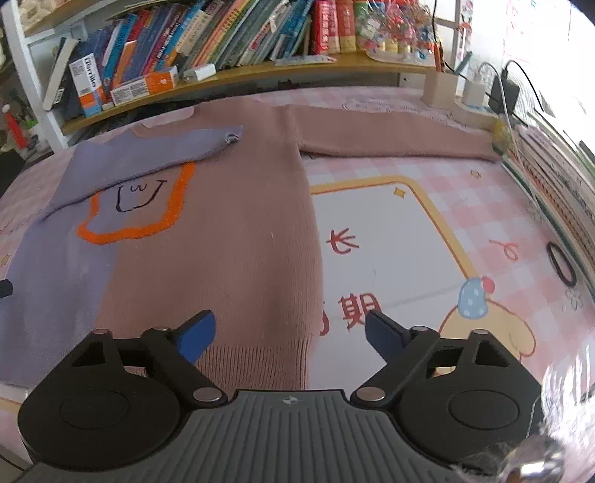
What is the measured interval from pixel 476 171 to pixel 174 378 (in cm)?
36.2

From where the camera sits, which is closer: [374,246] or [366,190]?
[374,246]

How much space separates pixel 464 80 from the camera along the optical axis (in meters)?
0.348

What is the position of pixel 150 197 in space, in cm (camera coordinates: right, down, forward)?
(-15.0, -5.5, 27.5)

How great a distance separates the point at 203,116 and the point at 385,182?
0.291 meters

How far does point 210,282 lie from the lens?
197 millimetres

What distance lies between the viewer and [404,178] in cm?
27.1

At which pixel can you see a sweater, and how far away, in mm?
[208,238], 226 mm

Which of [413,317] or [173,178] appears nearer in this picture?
[413,317]

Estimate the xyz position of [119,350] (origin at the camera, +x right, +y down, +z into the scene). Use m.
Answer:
(-0.055, 0.033, 0.074)

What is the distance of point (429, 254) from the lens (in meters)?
0.207

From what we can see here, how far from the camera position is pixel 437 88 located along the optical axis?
1.221ft

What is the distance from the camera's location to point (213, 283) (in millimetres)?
196

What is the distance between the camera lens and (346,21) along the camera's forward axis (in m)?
0.464

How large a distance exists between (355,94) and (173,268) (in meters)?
0.423

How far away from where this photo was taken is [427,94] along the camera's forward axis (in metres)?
0.402

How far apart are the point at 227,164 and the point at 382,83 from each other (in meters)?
0.633

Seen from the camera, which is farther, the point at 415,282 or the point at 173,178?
the point at 173,178
